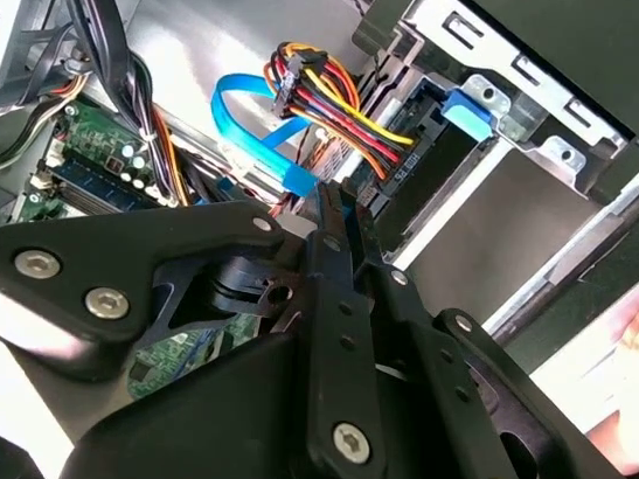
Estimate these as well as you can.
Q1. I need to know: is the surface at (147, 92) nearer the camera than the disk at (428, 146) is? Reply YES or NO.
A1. NO

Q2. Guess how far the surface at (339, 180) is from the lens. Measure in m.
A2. 0.179 m

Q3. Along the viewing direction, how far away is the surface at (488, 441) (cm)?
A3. 7.8 cm

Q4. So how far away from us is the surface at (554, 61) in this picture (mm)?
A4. 133 mm

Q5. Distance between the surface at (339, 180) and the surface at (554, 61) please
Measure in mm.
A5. 79 mm

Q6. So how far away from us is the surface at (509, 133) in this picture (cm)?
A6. 15.9 cm

